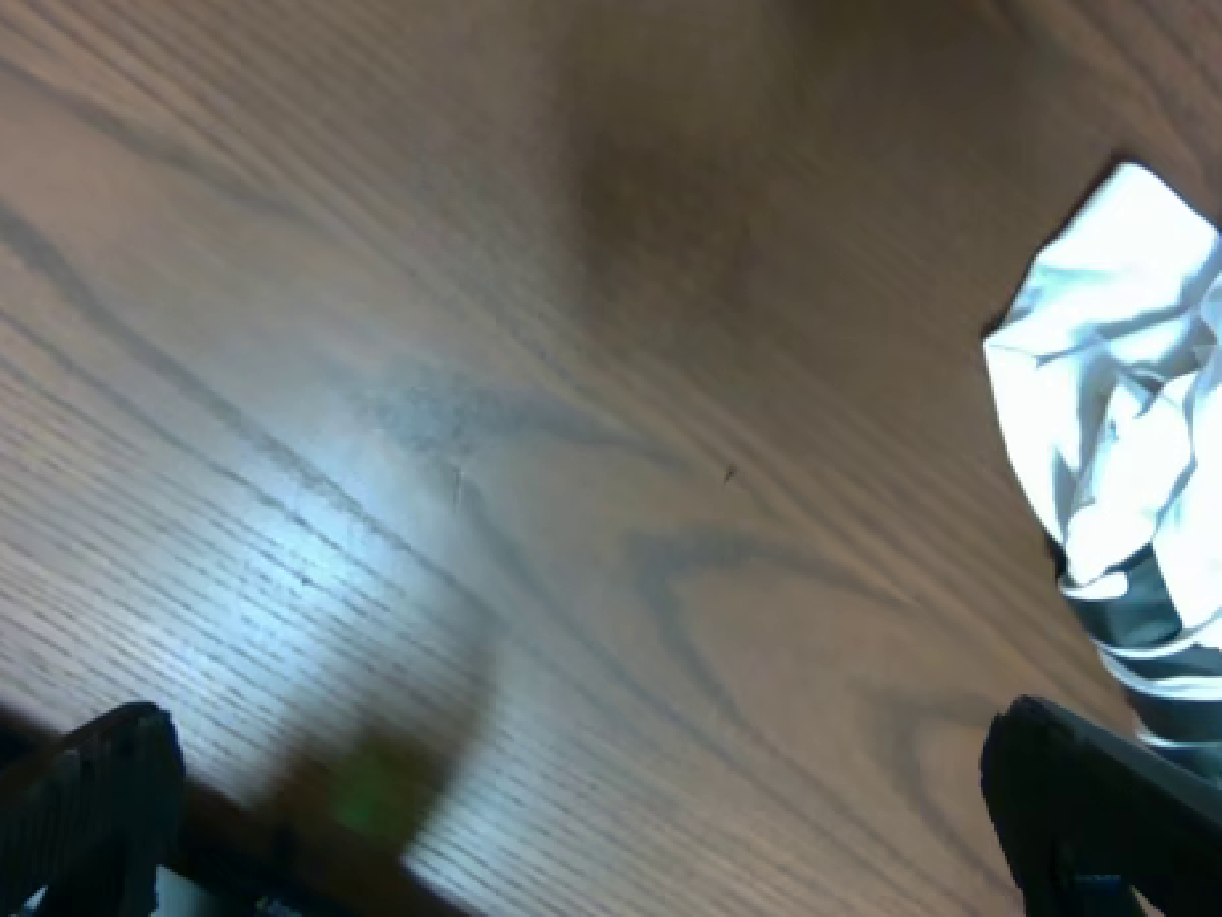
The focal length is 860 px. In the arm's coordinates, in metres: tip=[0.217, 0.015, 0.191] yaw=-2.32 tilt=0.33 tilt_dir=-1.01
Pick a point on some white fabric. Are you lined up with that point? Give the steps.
White fabric: at (1207, 369)
Where the gripper would land: (529, 457)
Gap right in the picture: about 0.238 m
Gap up in the picture: about 0.034 m
Picture right, in the arm's axes = (cos(yaw), sin(yaw)) = (cos(-2.32), sin(-2.32)) = (-0.681, -0.732)
Picture up, in the arm's axes = (-sin(yaw), cos(yaw)) = (0.732, -0.681)
Move = gap right * picture right + gap up * picture up = 0.238 * (-0.681, -0.732) + 0.034 * (0.732, -0.681) = (-0.137, -0.197) m
New position = tip + move = (0.217, 0.015) + (-0.137, -0.197) = (0.080, -0.182) m
Distance to move = sqrt((-0.137)^2 + (-0.197)^2) = 0.240 m
Lined up (within 0.02 m)? 0.240 >= 0.02, so no
